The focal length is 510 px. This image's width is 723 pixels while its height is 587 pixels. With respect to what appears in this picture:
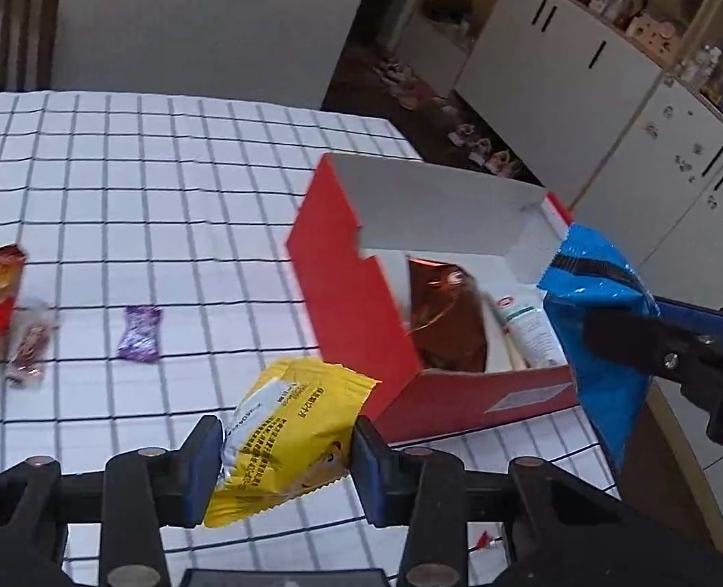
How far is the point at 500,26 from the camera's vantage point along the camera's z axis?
2.177 m

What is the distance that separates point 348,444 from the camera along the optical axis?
127 millimetres

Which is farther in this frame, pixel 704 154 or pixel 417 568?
pixel 704 154

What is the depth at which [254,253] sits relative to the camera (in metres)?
0.435

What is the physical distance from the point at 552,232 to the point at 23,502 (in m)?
0.522

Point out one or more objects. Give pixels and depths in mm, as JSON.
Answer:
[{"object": "purple candy", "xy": [140, 335], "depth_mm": 331}, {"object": "yellow snack packet", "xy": [290, 424], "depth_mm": 124}, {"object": "reddish candy", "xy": [34, 345], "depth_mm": 288}, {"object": "red box", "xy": [344, 287], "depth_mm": 357}]

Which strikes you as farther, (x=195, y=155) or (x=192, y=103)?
(x=192, y=103)

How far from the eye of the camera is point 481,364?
385mm

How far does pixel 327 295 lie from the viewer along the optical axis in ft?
1.249

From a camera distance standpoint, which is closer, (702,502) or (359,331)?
(359,331)

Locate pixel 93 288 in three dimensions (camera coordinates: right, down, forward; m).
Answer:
(-0.200, -0.005, 0.346)

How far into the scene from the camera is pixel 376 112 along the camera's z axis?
240.8 centimetres

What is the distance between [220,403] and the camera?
1.086ft

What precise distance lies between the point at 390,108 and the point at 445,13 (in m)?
0.767

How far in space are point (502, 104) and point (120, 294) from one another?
228.6 centimetres

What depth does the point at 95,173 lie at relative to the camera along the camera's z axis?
1.390 feet

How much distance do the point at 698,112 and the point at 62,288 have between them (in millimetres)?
1955

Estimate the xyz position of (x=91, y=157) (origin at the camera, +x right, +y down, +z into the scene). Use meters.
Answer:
(-0.259, -0.136, 0.435)
